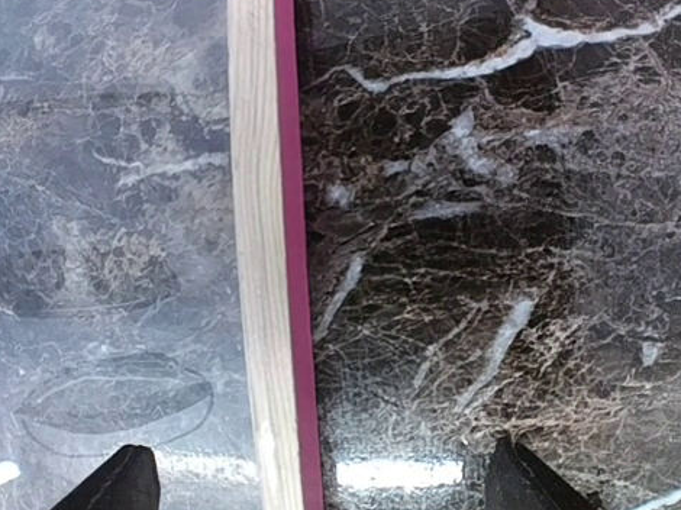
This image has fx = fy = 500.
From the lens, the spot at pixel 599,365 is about 138 mm away.
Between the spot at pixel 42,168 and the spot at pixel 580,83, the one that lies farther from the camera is the spot at pixel 42,168.
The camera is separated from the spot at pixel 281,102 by 140 mm.
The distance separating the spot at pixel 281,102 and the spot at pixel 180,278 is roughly 72 mm.
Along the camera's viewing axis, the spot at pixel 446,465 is 153 mm out.
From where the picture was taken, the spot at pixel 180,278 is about 169 mm away.
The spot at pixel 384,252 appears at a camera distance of 151 mm.
